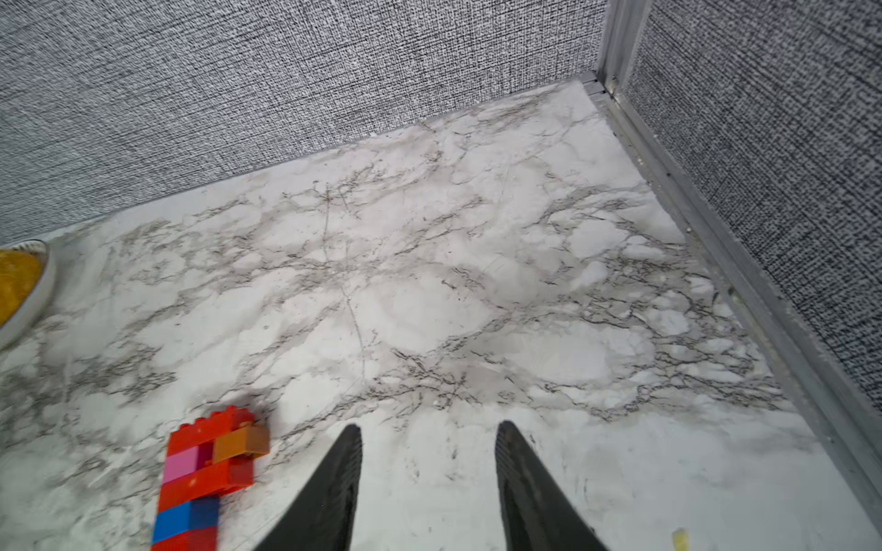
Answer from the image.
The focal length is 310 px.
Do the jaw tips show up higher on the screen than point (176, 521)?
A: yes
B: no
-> A: yes
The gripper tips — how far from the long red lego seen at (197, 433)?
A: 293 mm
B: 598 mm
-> A: 293 mm
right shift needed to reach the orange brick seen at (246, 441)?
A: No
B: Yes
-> A: No
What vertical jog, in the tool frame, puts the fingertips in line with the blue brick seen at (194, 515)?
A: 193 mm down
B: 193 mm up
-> A: 193 mm down
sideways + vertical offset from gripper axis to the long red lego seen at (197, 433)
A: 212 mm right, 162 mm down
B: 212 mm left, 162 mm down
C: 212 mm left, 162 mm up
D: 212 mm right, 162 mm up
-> B: 212 mm left, 162 mm down
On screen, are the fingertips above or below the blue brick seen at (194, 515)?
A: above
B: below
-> A: above
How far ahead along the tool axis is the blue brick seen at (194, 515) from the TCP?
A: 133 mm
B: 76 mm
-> B: 76 mm
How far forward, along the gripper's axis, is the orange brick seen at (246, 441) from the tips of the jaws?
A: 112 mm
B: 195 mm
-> A: 112 mm
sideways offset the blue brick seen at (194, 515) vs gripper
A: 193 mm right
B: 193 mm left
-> B: 193 mm left
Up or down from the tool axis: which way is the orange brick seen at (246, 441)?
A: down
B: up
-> A: down
